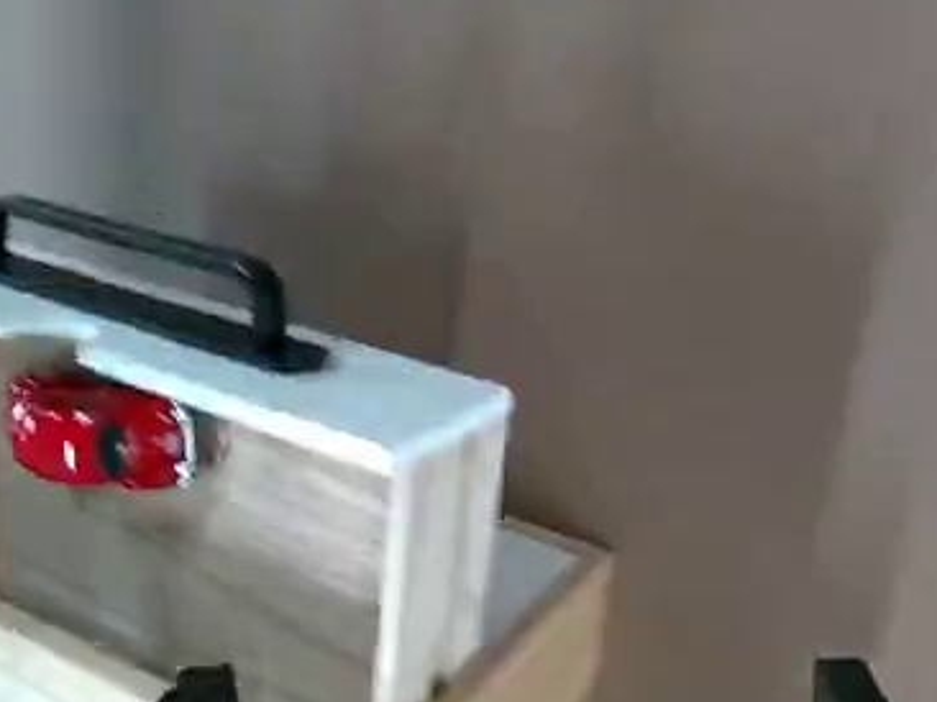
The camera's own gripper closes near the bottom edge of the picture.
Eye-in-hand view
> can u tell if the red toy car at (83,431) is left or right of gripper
Confirmed: left.
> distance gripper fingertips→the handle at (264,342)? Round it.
24 centimeters, roughly.
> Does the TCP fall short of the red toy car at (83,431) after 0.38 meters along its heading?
No
